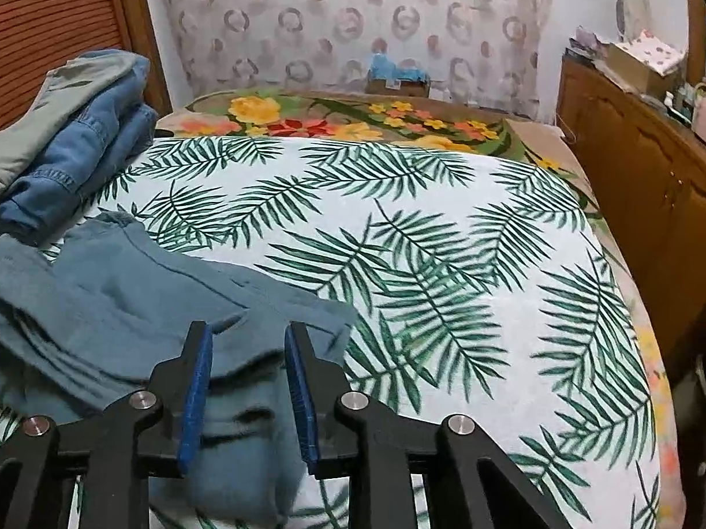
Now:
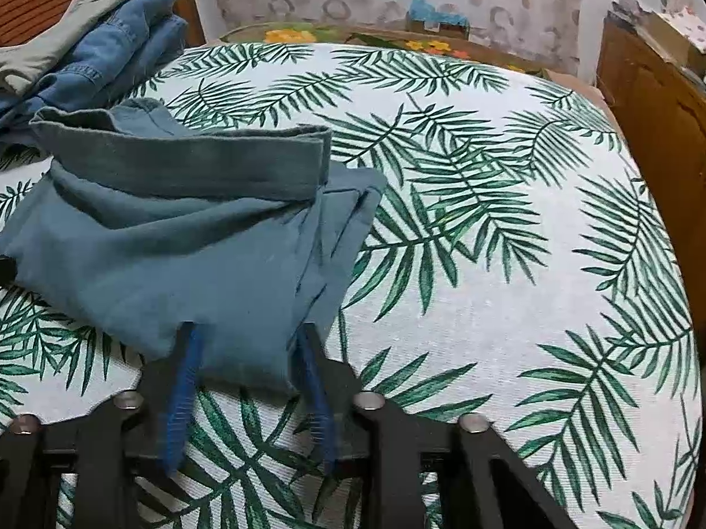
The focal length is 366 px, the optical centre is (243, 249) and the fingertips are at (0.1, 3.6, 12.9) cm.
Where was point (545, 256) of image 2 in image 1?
[503, 368]
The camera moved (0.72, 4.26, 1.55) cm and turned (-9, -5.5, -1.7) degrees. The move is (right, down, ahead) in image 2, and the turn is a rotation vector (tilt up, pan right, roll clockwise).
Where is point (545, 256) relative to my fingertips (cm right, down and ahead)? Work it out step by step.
In image 1: (503, 368)
Lens distortion: too large to triangulate
Depth by eye: about 13.2 cm
Right of the camera: about 14.7 cm
Down from the camera: about 0.3 cm
From the fingertips = (right, down, depth) - fingertips = (14.7, 0.3, 13.2) - (0.1, 3.6, 12.9) = (14.6, -3.3, 0.3) cm
If I closed now, would that point be between the fingertips? no
